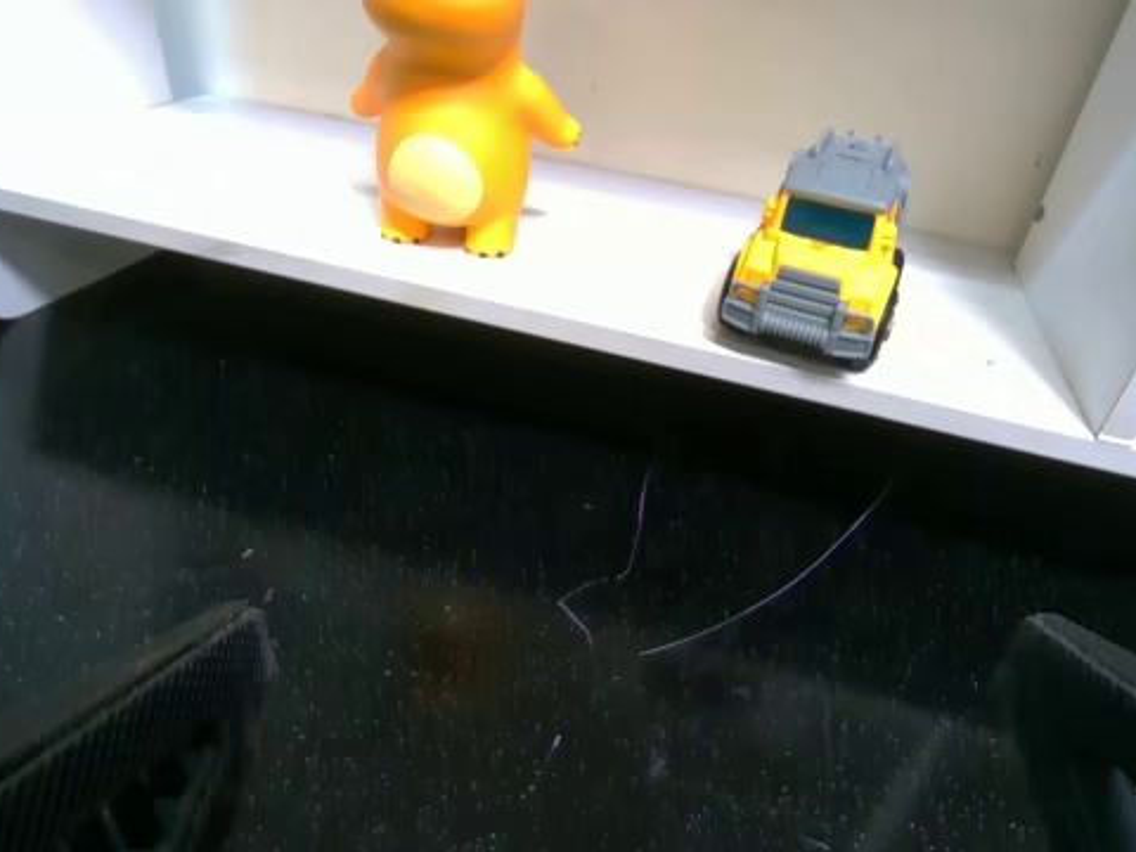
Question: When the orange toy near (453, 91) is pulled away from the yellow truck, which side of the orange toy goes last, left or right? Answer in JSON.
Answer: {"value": "right"}

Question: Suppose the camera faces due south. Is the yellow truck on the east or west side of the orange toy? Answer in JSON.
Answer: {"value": "west"}

